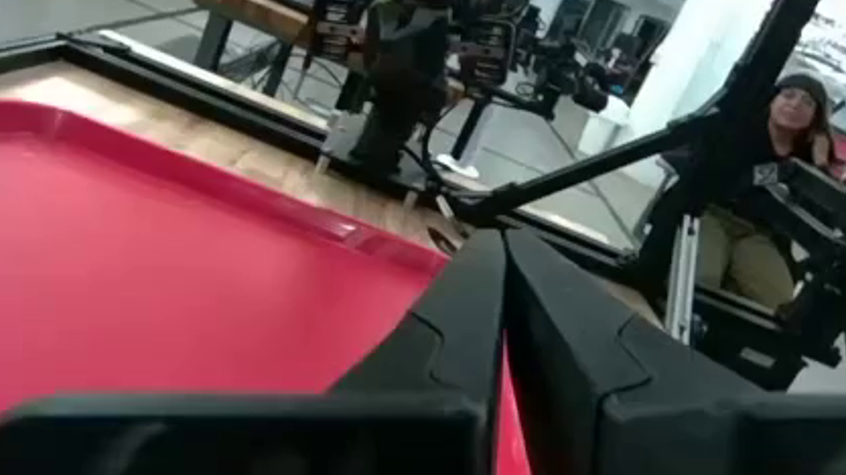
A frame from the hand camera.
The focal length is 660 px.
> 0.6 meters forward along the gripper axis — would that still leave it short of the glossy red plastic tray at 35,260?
No
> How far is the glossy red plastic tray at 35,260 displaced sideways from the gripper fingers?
Something like 10.4 inches to the left.
